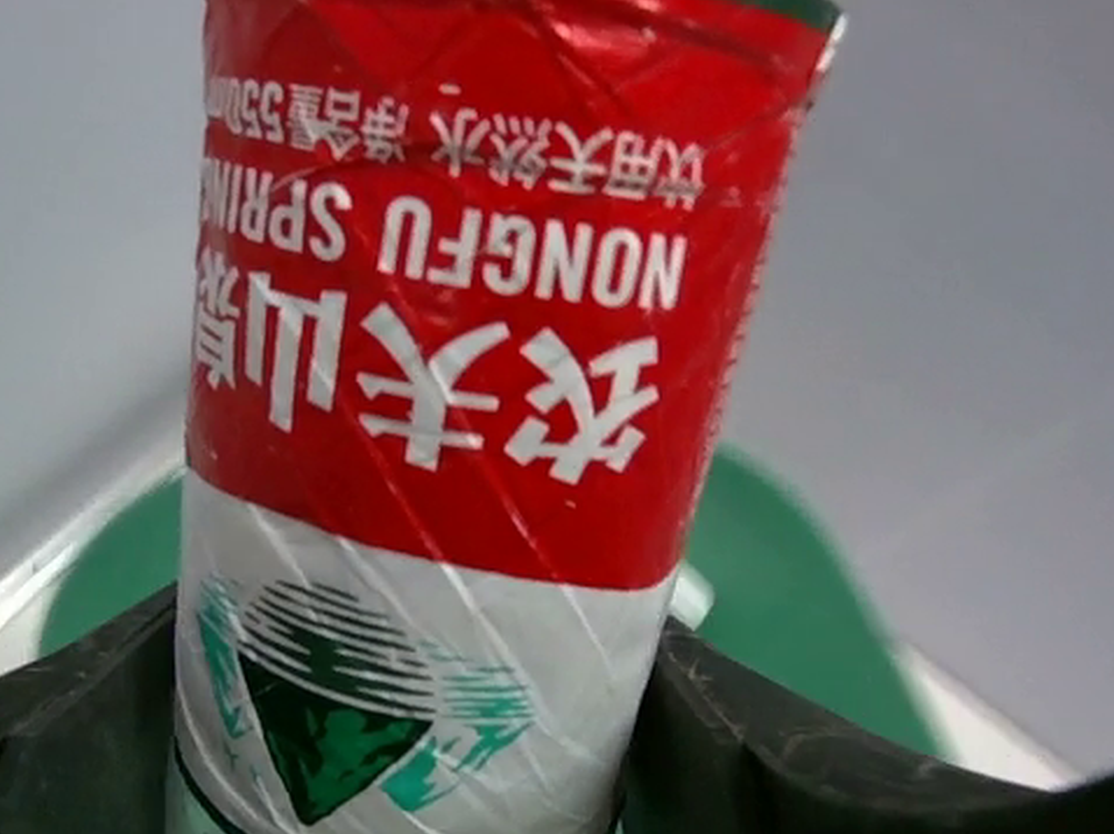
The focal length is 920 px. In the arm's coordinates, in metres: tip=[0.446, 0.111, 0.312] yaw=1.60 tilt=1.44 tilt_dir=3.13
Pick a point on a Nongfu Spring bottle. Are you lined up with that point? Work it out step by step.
Nongfu Spring bottle: pixel (453, 331)
Where the gripper would land if it went straight down: (401, 605)
Offset right in the image ≈ -0.018 m (as if seen from straight overhead; perspective puts the point's pixel right of the landing spot)
Offset up in the image ≈ -0.012 m (as if seen from straight overhead; perspective puts the point's pixel above the landing spot)
Image right, in the arm's axes = (cos(yaw), sin(yaw)) = (cos(1.60), sin(1.60)) = (-0.029, 1.000)
Image up, in the arm's axes = (-sin(yaw), cos(yaw)) = (-1.000, -0.029)
Move = offset right × image right + offset up × image up = -0.018 × (-0.029, 1.000) + (-0.012) × (-1.000, -0.029) = (0.013, -0.018) m
New position = tip + move = (0.446, 0.111) + (0.013, -0.018) = (0.459, 0.093) m
Length of the move = √(0.013² + (-0.018)²) = 0.022 m
Lined up (within 0.02 m)? 0.022 ≥ 0.02, so no
